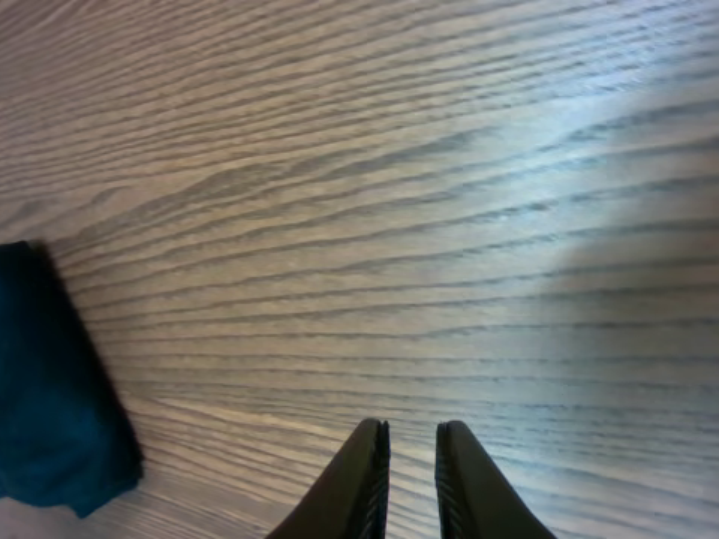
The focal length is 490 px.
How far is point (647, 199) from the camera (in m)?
0.142
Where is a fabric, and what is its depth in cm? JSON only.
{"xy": [36, 446], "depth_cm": 27.8}
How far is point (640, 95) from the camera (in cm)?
13.6
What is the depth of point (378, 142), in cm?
17.5
